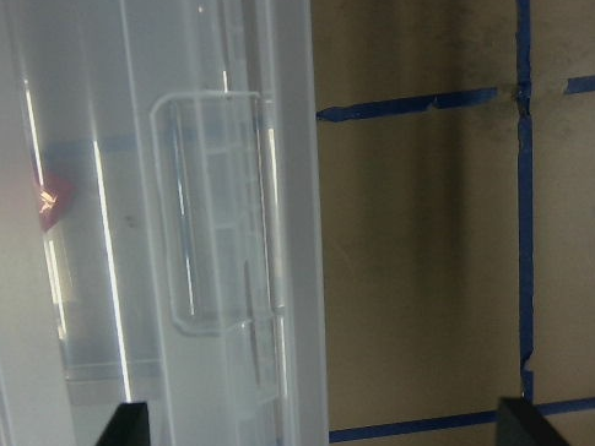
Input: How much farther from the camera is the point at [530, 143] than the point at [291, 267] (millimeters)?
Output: 161
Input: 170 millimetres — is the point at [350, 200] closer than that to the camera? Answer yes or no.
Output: No.
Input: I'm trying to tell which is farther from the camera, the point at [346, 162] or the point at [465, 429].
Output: point at [465, 429]
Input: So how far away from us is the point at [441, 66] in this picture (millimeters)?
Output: 367
